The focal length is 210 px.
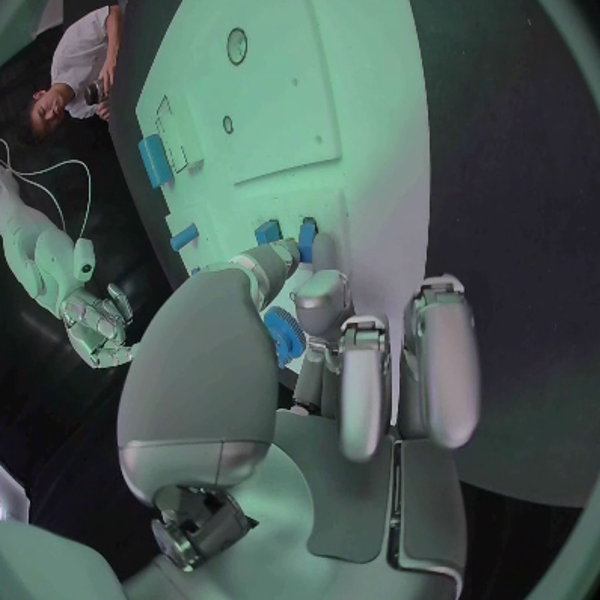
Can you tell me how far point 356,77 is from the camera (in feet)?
0.263

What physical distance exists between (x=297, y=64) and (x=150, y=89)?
24.6cm

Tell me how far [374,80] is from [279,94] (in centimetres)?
5.6

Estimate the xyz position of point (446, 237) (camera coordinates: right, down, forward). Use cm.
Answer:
(8.3, -2.7, 9.8)

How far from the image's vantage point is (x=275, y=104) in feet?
0.347

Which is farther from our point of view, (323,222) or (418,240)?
(323,222)

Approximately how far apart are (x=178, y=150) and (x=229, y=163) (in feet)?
0.239

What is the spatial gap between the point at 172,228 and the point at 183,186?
0.092m

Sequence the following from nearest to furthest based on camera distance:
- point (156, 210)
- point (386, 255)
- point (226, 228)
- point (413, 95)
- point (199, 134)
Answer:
1. point (413, 95)
2. point (386, 255)
3. point (199, 134)
4. point (226, 228)
5. point (156, 210)

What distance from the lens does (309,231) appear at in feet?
0.452

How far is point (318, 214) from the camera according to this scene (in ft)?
0.440

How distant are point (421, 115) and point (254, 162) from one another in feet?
0.379

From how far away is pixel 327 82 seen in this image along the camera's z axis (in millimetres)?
87

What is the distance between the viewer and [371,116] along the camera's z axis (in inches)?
3.47

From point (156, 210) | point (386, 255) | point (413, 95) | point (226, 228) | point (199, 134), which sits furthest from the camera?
point (156, 210)

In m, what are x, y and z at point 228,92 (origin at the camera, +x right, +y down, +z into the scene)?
(-0.051, -0.123, 0.117)

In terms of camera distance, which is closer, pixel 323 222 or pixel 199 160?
pixel 323 222

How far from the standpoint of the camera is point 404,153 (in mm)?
89

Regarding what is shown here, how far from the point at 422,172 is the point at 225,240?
21.3cm

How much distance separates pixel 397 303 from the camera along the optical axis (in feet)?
0.460

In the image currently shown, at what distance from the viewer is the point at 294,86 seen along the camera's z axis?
0.307ft

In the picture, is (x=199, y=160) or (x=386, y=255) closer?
(x=386, y=255)

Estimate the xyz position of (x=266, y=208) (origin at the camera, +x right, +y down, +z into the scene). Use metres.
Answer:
(-0.027, -0.059, 0.160)
